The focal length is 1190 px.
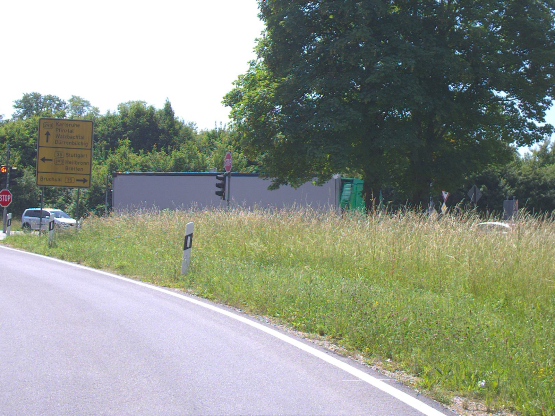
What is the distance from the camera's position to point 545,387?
845cm

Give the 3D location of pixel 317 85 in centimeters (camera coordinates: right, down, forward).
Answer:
(128, -391, 3822)

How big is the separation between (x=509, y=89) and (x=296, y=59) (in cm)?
806

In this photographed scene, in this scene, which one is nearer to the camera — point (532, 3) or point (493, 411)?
point (493, 411)

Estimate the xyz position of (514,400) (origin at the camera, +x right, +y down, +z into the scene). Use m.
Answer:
(1.73, 1.40, 8.74)

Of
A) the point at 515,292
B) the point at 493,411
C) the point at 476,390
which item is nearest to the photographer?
the point at 493,411

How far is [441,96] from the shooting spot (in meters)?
38.6

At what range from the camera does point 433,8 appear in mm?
38696

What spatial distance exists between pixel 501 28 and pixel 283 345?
115 feet

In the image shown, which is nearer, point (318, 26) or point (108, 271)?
point (108, 271)

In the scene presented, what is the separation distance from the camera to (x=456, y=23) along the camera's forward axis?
39.1 metres

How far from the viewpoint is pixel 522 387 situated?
8.93 metres

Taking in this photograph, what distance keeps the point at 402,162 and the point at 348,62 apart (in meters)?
4.37

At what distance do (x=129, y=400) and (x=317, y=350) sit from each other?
306 cm

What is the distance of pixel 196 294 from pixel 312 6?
23332mm

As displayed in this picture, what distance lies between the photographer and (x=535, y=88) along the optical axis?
4183 centimetres

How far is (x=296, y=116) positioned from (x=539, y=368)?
28.5 m

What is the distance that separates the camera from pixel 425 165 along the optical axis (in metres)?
39.9

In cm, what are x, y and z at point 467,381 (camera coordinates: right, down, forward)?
(150, 137, 944)

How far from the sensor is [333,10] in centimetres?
3824

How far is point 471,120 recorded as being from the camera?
136ft

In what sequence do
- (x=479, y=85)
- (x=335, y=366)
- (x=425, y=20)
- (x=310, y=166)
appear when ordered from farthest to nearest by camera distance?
(x=310, y=166) → (x=479, y=85) → (x=425, y=20) → (x=335, y=366)

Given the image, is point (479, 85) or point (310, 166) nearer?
point (479, 85)
